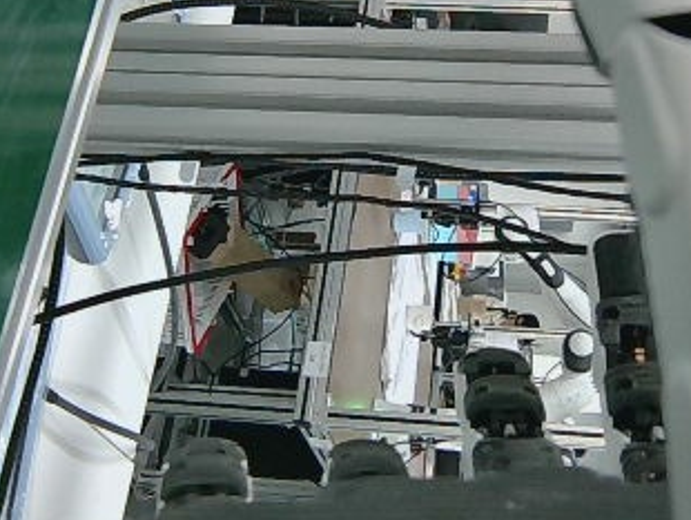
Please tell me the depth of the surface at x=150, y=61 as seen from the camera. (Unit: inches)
19.6 inches

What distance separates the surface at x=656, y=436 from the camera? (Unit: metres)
0.251 metres

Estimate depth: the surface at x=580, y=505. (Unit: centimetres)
11.7 centimetres

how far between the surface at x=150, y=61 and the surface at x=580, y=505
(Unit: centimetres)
41.8 centimetres

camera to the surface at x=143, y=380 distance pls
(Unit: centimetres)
116.6 centimetres

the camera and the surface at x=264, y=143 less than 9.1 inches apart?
no

